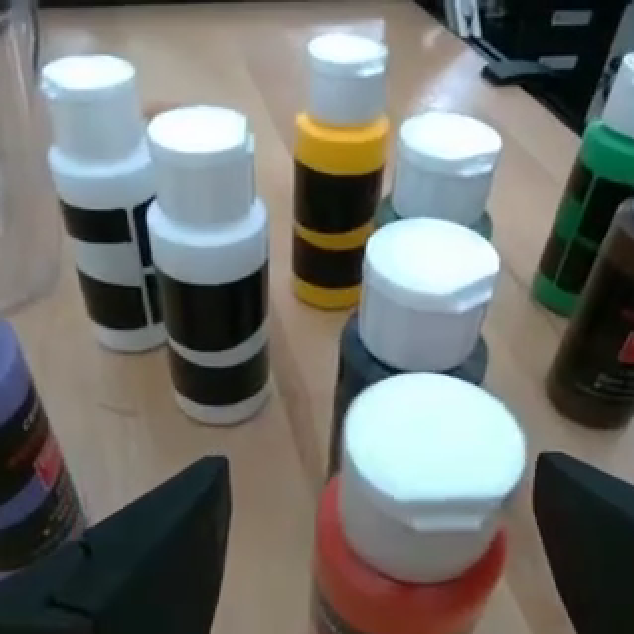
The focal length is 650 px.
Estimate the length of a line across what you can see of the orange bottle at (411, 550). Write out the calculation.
Real span: about 3.2 cm
Opposite edges: (316, 530), (500, 570)
Span in pixels = sqrt((500 - 316)^2 + (570 - 530)^2) = 188 px
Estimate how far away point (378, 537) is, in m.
0.097
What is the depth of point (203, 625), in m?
0.090
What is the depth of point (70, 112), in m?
0.186
